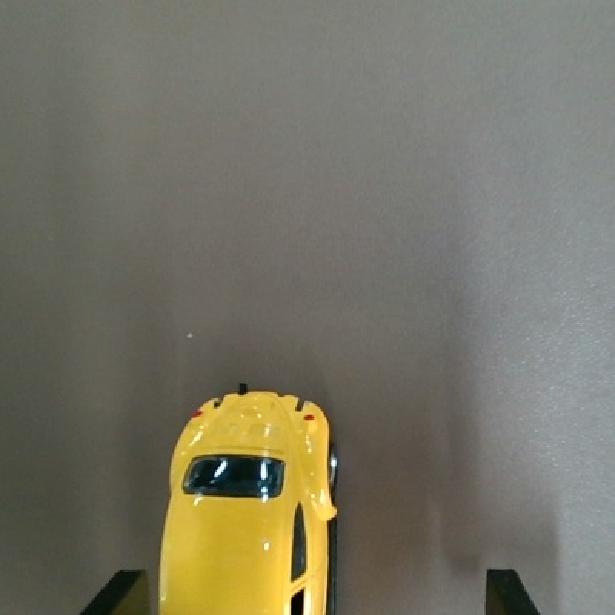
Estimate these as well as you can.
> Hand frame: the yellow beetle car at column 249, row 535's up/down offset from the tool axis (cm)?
2.0 cm up
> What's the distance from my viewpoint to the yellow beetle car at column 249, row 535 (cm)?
14.6 cm
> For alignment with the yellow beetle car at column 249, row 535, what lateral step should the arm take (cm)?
1.6 cm left
